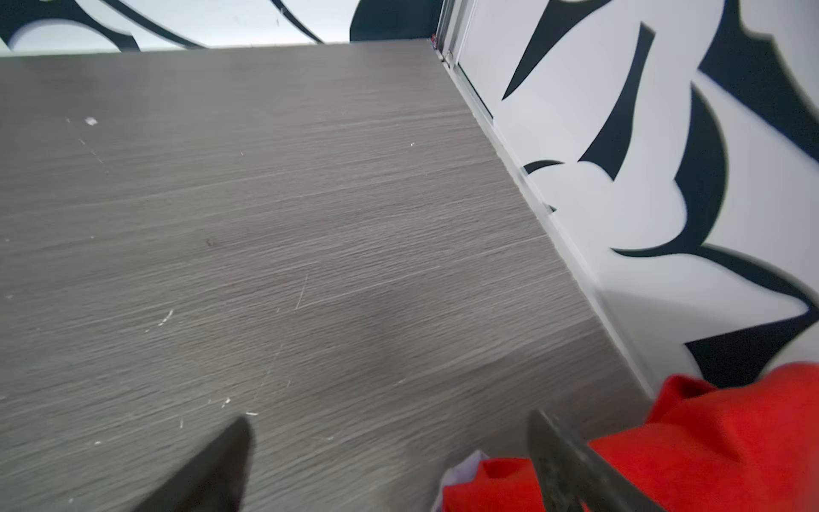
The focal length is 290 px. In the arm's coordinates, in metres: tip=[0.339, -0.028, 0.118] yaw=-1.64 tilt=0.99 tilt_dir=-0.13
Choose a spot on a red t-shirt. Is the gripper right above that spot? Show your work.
Red t-shirt: pixel (730, 434)
Going straight down, the gripper lands at: (377, 427)
Gap right in the picture ~ 0.145 m
Gap up in the picture ~ -0.005 m
Picture right, in the arm's axes = (cos(yaw), sin(yaw)) = (cos(-1.64), sin(-1.64)) = (-0.069, -0.998)
Picture up, in the arm's axes = (-sin(yaw), cos(yaw)) = (0.998, -0.069)
Move = gap right * picture right + gap up * picture up = 0.145 * (-0.069, -0.998) + (-0.005) * (0.998, -0.069) = (-0.015, -0.144) m
New position = tip + move = (0.339, -0.028) + (-0.015, -0.144) = (0.324, -0.172) m
Distance to move = sqrt((-0.015)**2 + (-0.144)**2) = 0.145 m
Lined up (within 0.02 m)? 0.145 >= 0.02, so no
